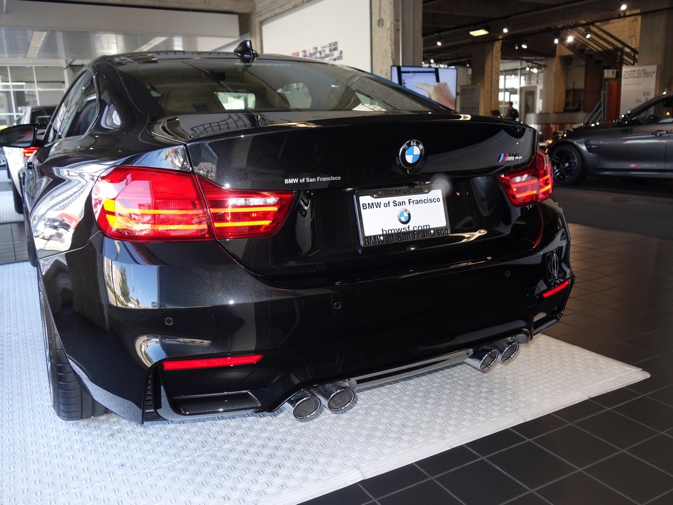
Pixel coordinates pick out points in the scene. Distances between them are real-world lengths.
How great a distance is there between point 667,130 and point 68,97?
24.6 ft

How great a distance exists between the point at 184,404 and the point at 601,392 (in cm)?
172

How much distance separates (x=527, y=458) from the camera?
1957 mm

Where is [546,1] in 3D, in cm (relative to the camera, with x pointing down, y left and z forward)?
(-717, -599, 1697)

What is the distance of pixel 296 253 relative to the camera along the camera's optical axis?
1494mm

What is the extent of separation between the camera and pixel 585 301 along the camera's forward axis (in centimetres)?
362

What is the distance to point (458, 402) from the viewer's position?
2363mm

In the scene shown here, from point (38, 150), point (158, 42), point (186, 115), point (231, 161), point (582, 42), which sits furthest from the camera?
point (582, 42)

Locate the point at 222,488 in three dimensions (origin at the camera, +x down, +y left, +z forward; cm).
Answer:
(72, 35, 183)

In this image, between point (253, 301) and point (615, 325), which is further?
point (615, 325)

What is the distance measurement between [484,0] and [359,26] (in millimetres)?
10558

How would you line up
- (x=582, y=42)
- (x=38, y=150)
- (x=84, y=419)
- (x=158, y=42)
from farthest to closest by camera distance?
1. (x=582, y=42)
2. (x=158, y=42)
3. (x=38, y=150)
4. (x=84, y=419)

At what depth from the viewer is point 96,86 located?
2.09m

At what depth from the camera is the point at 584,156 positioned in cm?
884

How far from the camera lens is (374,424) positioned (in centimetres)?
221

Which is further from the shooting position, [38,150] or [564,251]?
[38,150]

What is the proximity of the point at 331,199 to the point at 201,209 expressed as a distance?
326mm

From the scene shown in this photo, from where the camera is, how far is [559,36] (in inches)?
979

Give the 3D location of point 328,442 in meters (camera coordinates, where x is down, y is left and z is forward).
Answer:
(0.67, 0.03, 2.10)

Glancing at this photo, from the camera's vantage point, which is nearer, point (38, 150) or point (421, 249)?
point (421, 249)

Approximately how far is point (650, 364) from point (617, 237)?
10.3 ft

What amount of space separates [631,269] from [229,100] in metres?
3.51

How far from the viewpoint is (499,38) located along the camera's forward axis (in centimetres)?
2271
